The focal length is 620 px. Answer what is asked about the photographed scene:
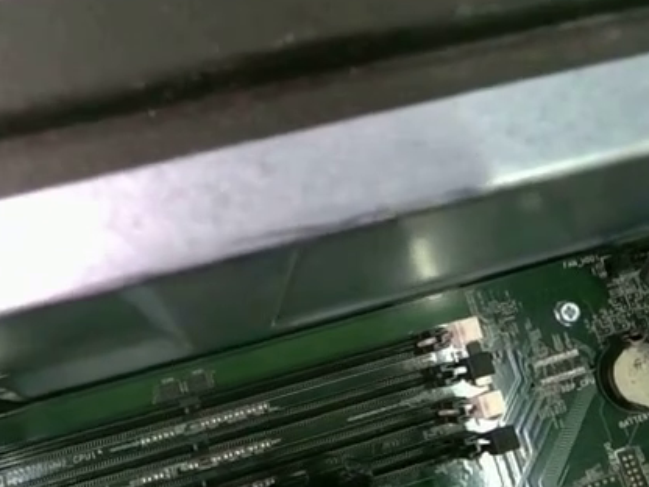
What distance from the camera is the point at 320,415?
17.8 cm

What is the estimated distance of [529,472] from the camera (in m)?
0.184

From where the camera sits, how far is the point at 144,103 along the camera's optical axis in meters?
0.036

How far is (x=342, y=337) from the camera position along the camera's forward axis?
0.608 ft

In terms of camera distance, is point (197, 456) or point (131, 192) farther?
point (197, 456)

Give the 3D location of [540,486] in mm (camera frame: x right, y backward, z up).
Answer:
(64, -183, -72)

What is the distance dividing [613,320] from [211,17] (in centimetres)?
19.4

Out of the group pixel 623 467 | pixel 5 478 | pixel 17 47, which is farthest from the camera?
pixel 623 467

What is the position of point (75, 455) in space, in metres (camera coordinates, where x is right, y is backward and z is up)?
(-0.070, -0.168, -0.059)

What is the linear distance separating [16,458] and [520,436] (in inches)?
5.74

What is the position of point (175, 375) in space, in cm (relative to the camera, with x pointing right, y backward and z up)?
(-4.3, -17.7, -3.8)

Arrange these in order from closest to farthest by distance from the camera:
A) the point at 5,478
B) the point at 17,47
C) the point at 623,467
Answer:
1. the point at 17,47
2. the point at 5,478
3. the point at 623,467

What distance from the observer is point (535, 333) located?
195 millimetres

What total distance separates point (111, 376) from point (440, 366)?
9.5 cm

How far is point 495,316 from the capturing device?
19.5 centimetres

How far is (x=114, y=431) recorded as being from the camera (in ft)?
0.560

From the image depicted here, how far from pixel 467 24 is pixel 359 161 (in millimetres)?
11

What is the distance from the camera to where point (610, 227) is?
7.01 inches

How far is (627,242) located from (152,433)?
0.162 meters

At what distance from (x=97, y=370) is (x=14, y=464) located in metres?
0.034

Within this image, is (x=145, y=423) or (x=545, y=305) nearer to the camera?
(x=145, y=423)

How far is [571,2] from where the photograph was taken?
41 mm
